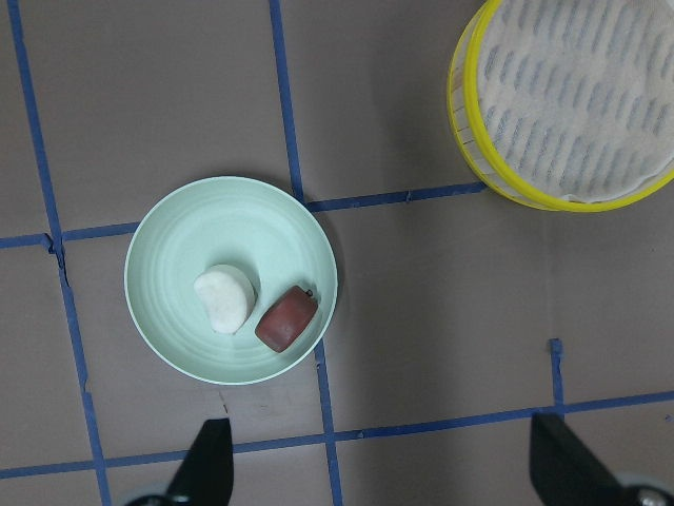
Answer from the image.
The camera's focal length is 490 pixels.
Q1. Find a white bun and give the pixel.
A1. 225,297

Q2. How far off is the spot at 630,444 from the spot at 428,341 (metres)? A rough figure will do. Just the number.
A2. 0.25

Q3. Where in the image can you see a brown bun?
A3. 288,319

